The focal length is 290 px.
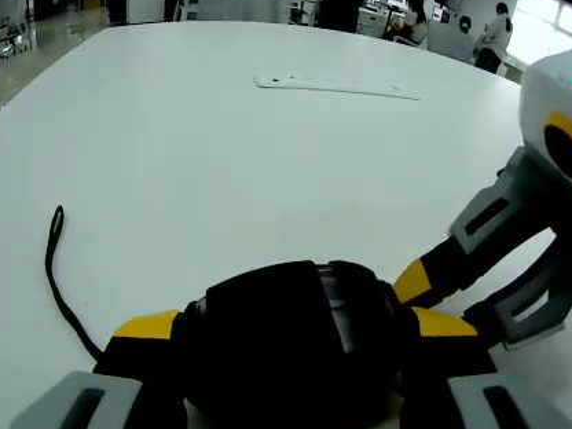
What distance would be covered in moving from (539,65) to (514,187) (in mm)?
67

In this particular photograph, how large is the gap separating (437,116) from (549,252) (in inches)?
15.84

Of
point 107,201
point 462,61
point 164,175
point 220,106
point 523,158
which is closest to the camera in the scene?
point 523,158

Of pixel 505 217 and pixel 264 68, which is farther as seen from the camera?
pixel 264 68

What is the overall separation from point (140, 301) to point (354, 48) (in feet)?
2.526

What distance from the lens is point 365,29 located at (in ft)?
8.740

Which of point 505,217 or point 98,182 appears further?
point 98,182

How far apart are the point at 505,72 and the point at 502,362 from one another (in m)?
5.504

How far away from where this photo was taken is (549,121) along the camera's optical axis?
69mm

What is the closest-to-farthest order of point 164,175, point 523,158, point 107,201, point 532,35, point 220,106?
1. point 523,158
2. point 107,201
3. point 164,175
4. point 220,106
5. point 532,35

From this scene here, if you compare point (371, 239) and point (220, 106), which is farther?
point (220, 106)

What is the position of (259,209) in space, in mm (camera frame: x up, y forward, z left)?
(4, 220, 20)

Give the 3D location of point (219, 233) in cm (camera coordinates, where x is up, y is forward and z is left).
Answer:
(-1.3, 19.9, 4.7)

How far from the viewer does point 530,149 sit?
10.0cm

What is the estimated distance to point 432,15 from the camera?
2.968 m

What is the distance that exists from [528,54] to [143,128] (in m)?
6.271

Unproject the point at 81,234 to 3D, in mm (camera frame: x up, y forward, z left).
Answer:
(-19, 175, 150)

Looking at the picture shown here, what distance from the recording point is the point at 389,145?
32.0 cm

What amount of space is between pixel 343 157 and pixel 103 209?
8.92 inches

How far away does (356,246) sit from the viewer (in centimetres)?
20.6

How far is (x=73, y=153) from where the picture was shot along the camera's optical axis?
0.233m

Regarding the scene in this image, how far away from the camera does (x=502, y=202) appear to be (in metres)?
0.119

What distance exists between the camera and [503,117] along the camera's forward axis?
529 mm
